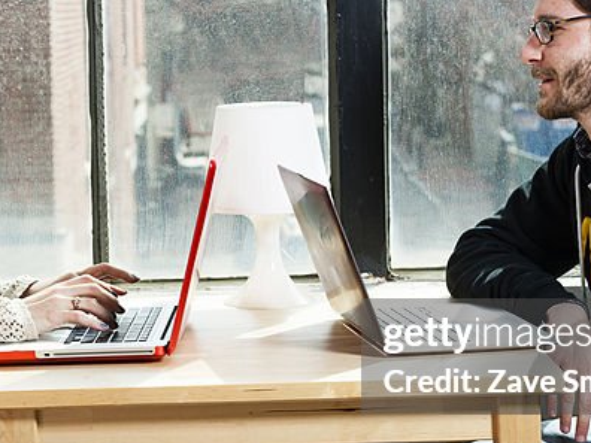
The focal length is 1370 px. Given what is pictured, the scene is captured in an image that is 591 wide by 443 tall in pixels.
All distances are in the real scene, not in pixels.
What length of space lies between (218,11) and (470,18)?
1.67ft

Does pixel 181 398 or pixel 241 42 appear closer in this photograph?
pixel 181 398

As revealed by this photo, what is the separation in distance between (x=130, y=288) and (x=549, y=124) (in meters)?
0.91

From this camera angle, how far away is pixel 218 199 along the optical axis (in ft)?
7.94

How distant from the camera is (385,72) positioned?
2.78 m

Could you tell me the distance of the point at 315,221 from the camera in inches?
85.1

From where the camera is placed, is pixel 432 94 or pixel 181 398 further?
pixel 432 94

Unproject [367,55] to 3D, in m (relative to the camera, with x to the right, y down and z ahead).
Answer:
(0.14, -0.33, 2.76)

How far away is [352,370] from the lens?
1.96m

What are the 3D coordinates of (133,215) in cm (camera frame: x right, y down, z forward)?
(-33, -1, 280)

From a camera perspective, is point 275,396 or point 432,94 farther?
point 432,94

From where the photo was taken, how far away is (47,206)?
2.77 metres

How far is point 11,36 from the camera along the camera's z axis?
272 centimetres

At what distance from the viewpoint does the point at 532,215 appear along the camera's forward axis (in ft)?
8.30

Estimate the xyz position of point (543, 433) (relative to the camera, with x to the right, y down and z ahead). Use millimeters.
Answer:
(427, 365, 2409)

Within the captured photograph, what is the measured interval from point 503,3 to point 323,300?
0.74 meters

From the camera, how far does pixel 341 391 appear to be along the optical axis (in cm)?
190

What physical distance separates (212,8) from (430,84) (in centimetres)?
47

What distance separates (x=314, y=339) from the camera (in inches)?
86.0

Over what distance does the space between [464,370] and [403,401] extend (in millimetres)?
120

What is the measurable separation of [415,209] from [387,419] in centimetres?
97
